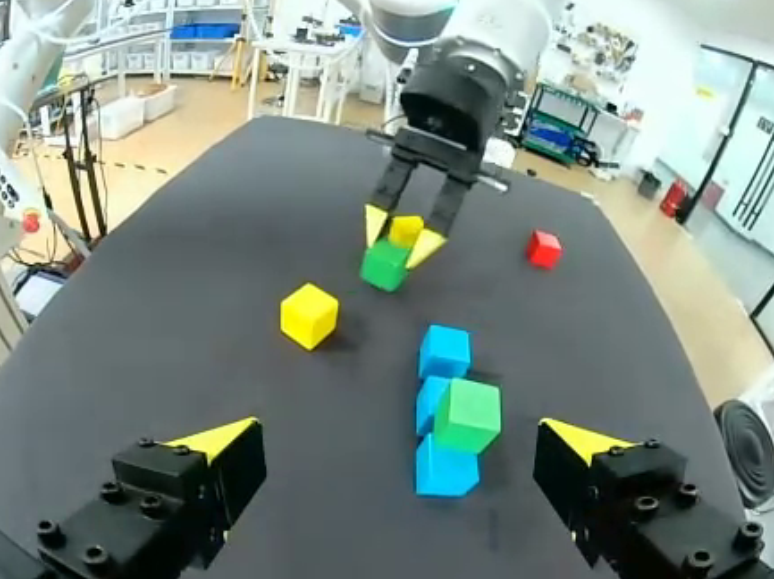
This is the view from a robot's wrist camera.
Using a depth slice that isolates whichever of the yellow cube seen at (308,313) and the red cube seen at (542,251) is nearer, would the slice contain the red cube seen at (542,251)?
No
If pixel size alone were used to judge real size, would that method overestimate or underestimate the red cube seen at (542,251) relative to the yellow cube seen at (308,313)?
Underestimate
If the green cube seen at (467,422) slides left in the image, does the sideways gap between it and the yellow cube seen at (308,313) get smaller?
Yes
Dragging a cursor across the photo from the left edge to the right edge, which would it pass first, the red cube seen at (542,251) or the yellow cube seen at (308,313)?
The yellow cube
